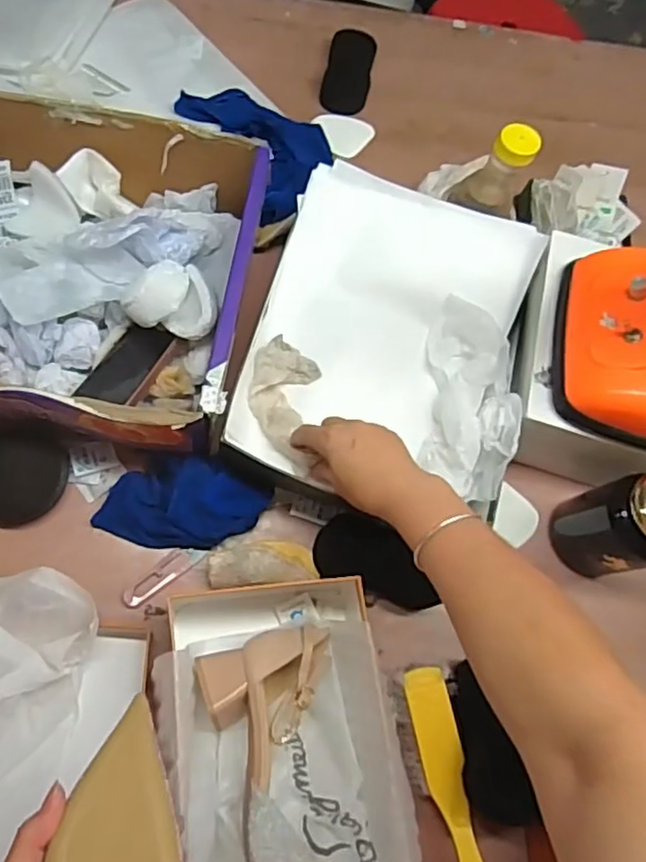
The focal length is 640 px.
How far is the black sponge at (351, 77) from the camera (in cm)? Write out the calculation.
Edges: (358, 29), (338, 115)
Real size ≈ 12.2 cm
Size in pixels = sqrt((358 - 338)^2 + (115 - 29)^2) = 88 px
Distance from the camera = focal length * real size / size in pixels = 640 * 12.2 / 88 = 88.7 cm
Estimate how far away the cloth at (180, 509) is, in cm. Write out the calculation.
Edges: (102, 502), (270, 505)
Real size ≈ 16.4 cm
Size in pixels = sqrt((270 - 102)^2 + (505 - 502)^2) = 168 px
Distance from the camera = focal length * real size / size in pixels = 640 * 16.4 / 168 = 62.5 cm
